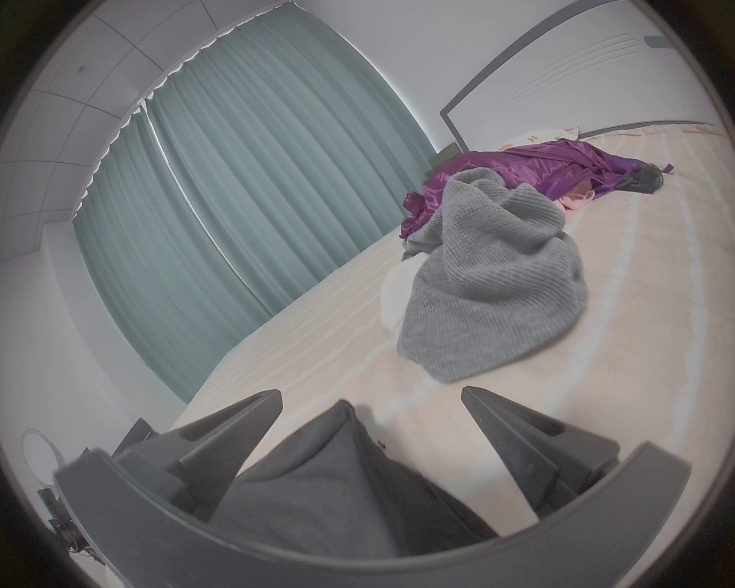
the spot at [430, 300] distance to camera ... 168 millimeters
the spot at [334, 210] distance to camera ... 1259 millimeters
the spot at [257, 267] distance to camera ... 1265 millimeters
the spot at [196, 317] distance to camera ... 1289 millimeters
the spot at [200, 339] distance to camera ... 1339 millimeters
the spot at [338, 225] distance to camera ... 1286 millimeters
